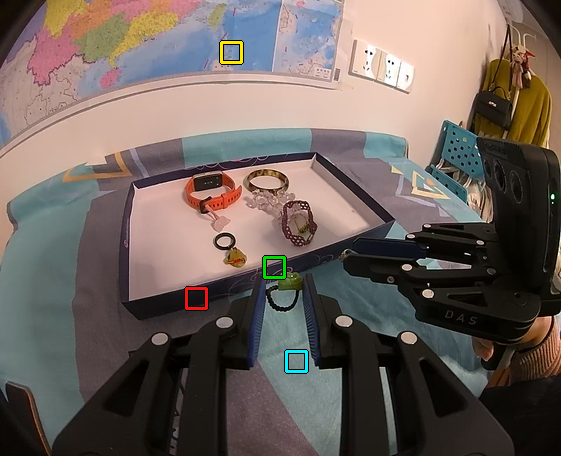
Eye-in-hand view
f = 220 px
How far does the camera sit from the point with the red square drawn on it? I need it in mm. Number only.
158
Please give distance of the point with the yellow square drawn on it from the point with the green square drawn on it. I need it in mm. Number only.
333
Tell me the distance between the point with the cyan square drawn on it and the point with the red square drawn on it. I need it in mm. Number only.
94
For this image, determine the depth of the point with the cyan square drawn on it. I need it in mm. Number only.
145
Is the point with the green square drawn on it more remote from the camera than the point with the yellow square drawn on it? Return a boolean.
false
